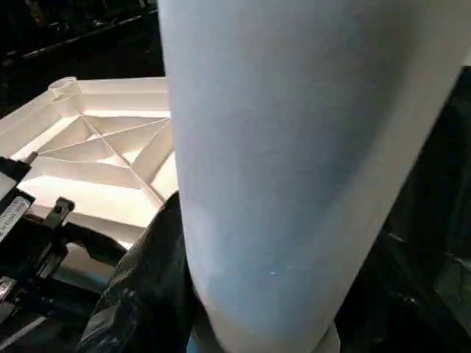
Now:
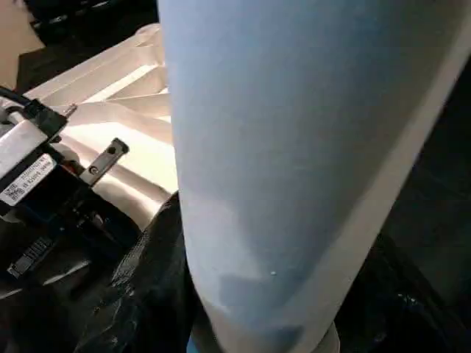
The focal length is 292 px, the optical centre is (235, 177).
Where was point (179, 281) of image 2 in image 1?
on the gripper
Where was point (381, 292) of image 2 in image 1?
on the gripper
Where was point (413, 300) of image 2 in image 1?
on the gripper
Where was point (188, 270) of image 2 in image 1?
on the gripper
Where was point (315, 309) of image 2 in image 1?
on the gripper
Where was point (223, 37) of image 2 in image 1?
out of view
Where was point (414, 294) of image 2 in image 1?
on the gripper
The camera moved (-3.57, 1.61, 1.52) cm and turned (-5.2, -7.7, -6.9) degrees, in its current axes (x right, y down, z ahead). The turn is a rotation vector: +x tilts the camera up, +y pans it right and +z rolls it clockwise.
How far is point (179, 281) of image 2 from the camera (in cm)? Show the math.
Same point in image 1: it moves with the camera, so can't triangulate
Depth ≈ 6.6 cm
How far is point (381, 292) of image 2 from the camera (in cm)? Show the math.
Same point in image 1: it moves with the camera, so can't triangulate
Depth ≈ 6.5 cm
